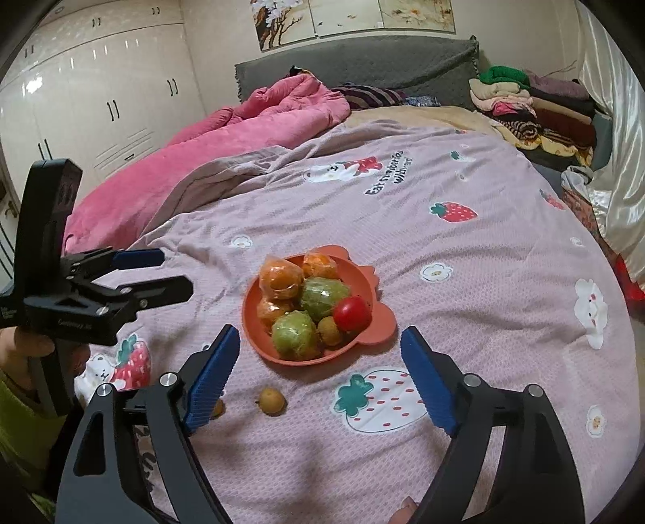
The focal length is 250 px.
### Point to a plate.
<367, 334>

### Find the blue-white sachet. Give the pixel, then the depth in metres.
I can't tell, because I don't see any blue-white sachet.

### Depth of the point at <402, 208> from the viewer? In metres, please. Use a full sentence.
Measured from the camera, the point at <402, 208> is 0.355 m away.

